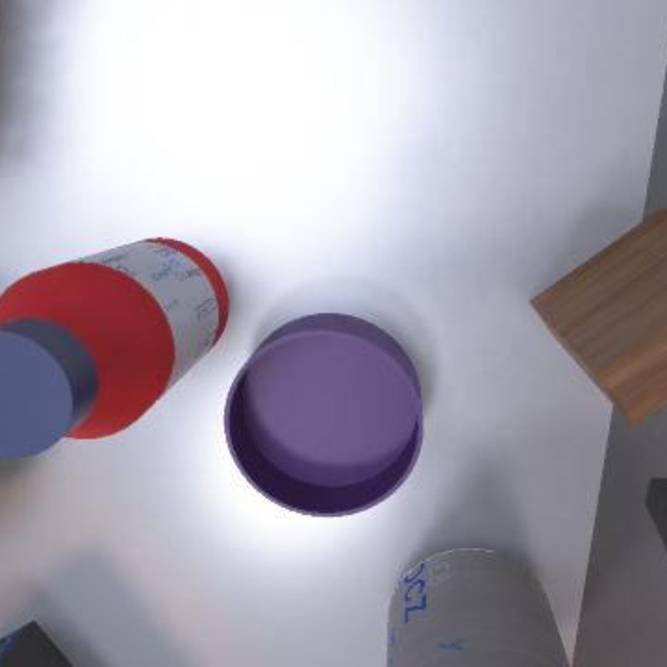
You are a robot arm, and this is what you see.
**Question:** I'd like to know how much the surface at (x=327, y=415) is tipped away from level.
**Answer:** 0 degrees.

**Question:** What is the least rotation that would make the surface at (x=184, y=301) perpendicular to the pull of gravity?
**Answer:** 90 degrees.

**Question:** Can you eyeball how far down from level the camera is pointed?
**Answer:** 74 degrees.

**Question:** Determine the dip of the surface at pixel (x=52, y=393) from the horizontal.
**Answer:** 0 degrees.

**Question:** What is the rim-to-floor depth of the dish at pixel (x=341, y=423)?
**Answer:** 2.0 centimeters.

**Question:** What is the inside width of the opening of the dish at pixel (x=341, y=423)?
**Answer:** 6.5 centimeters.

